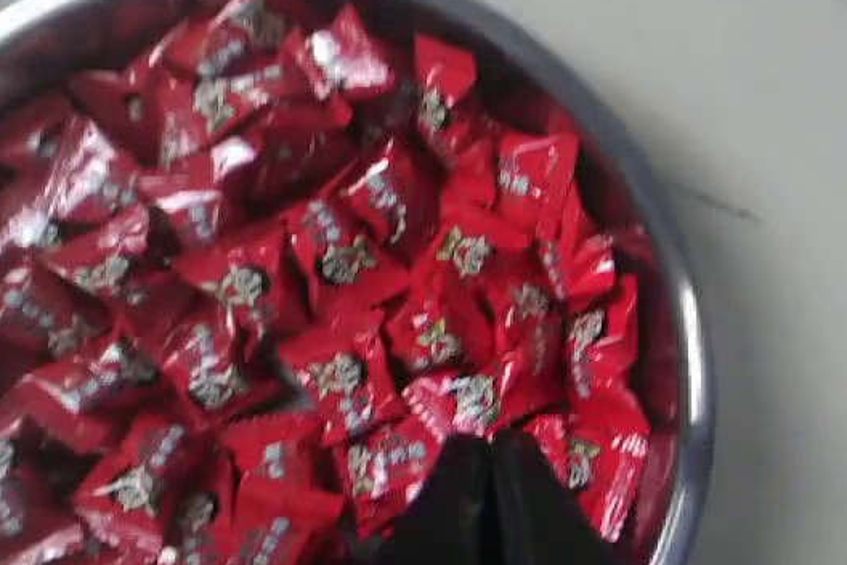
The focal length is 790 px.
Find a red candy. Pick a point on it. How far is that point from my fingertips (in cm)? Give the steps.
Where the fingertips would meet: at (491, 487), depth ≈ 12.0 cm
Red candy: at (339, 360), depth ≈ 21.7 cm
Forward = object depth − fingertip depth = 21.7 − 12.0 = 9.7 cm
Right of the fingertips ≈ -4.2 cm
Down from the fingertips ≈ -0.9 cm
Distance = √(forward² + right² + down²) = √(9.7² + (-4.2)² + (-0.9)²) = 10.6 cm
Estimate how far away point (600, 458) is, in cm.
21.2
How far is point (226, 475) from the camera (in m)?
0.222
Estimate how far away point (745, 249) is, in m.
0.233
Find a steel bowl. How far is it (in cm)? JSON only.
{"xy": [85, 21], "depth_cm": 20.9}
